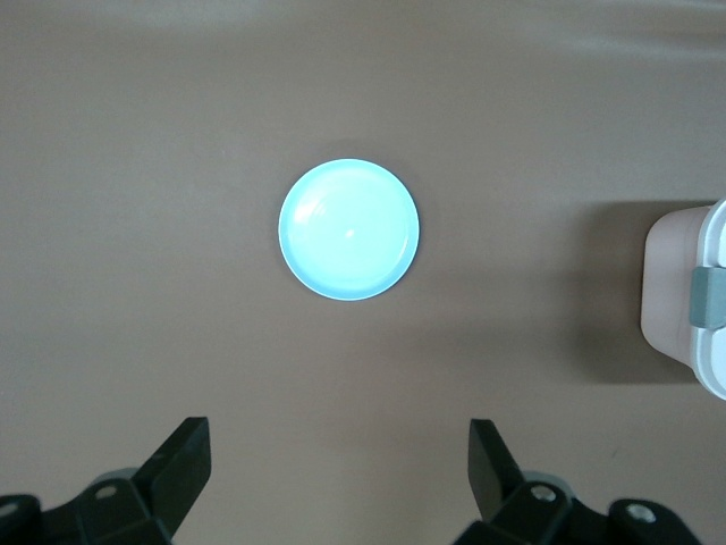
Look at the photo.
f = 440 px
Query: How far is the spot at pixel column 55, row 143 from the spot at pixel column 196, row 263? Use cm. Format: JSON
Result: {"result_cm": 24.6}
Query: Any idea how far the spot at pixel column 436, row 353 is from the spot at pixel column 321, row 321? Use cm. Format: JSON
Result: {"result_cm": 16.6}
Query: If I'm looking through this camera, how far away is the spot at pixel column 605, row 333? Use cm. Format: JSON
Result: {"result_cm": 61.6}
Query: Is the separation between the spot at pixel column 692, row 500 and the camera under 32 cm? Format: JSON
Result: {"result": false}
